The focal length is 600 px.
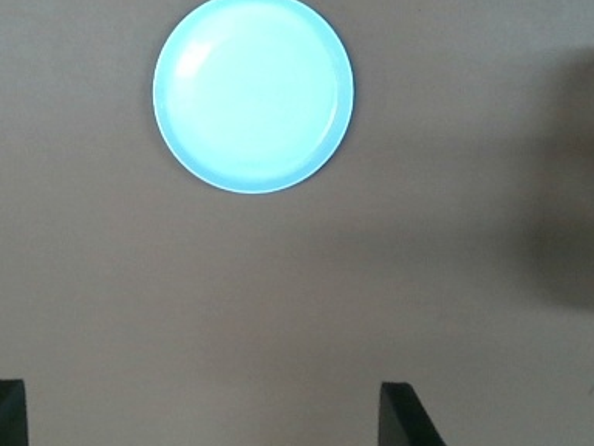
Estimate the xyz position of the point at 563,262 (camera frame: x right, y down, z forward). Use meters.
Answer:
(0.262, 0.038, 0.620)

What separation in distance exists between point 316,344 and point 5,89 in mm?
400

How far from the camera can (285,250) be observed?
23.66 inches

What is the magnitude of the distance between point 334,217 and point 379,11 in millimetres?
199

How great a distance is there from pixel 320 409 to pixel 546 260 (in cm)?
27.3

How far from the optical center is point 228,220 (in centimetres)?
59.1

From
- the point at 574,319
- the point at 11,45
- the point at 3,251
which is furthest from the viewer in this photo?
the point at 574,319

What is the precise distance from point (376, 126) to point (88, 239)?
30.4cm

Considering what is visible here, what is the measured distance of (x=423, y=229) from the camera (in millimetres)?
604

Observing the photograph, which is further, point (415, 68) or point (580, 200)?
point (580, 200)

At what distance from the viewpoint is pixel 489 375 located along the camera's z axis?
64.3 cm

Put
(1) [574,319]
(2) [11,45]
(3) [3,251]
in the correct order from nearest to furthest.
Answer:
(2) [11,45], (3) [3,251], (1) [574,319]

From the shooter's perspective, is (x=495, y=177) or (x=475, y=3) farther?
(x=495, y=177)

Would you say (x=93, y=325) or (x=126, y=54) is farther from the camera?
(x=93, y=325)

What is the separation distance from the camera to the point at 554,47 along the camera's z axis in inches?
22.50

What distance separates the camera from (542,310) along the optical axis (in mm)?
630

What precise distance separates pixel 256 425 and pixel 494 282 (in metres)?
0.285

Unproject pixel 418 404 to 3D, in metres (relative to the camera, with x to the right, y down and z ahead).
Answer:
(0.028, 0.042, 0.143)

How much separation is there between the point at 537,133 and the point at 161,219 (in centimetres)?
37.1

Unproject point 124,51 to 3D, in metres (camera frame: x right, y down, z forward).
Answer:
(-0.164, -0.162, 0.548)

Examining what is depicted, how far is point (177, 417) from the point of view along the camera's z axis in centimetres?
63.5

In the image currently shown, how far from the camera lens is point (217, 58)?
54.7 cm

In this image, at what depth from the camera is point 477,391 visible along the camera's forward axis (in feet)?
2.121
